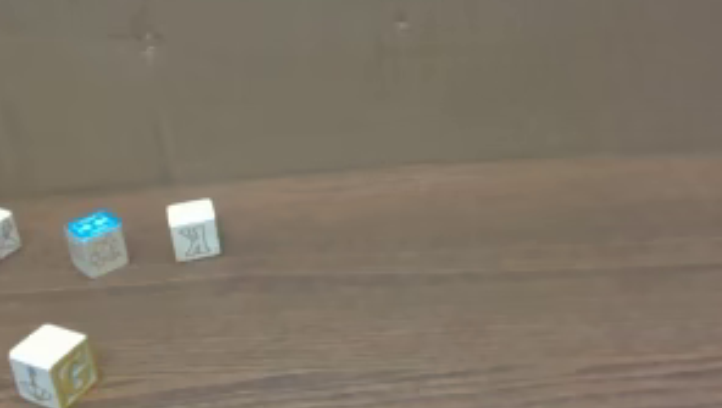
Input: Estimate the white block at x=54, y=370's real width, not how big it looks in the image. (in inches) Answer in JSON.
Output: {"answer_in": 1.8}
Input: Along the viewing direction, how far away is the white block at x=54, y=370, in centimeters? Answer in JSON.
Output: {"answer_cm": 39.4}
